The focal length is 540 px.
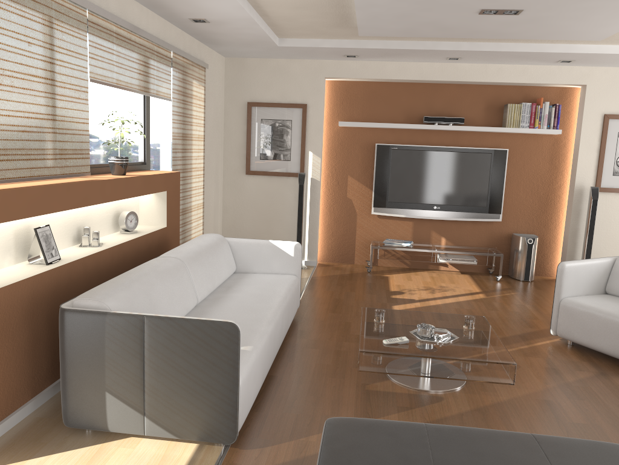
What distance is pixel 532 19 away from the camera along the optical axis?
410 centimetres

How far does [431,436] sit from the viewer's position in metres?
2.14

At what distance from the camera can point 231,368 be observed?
98.4 inches

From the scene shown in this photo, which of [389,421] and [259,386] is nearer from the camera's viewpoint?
[389,421]

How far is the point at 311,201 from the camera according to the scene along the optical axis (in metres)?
6.67

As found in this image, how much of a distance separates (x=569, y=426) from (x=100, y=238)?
3.35 m

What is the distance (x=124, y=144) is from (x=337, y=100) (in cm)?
300

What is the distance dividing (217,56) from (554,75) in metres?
3.87

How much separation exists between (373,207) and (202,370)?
454cm

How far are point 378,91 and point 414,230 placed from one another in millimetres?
1787

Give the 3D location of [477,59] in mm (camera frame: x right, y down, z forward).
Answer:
(1855, -1908, 5905)

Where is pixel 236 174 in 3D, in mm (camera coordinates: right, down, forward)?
(-914, -732, 6727)

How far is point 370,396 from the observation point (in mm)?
3244

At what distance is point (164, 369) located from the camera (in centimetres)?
254

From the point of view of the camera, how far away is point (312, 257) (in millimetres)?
6773

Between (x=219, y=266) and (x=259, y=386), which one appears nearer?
(x=259, y=386)

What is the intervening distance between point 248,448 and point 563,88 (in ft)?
18.8

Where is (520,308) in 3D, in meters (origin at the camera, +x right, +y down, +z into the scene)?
(2.07, 0.74, 5.26)

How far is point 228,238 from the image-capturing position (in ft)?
15.4

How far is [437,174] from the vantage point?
6.60 meters

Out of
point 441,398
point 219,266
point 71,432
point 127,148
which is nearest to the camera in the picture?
point 71,432

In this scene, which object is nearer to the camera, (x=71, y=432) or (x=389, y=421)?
(x=389, y=421)

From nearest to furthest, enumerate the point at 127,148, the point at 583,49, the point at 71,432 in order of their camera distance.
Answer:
the point at 71,432 → the point at 127,148 → the point at 583,49
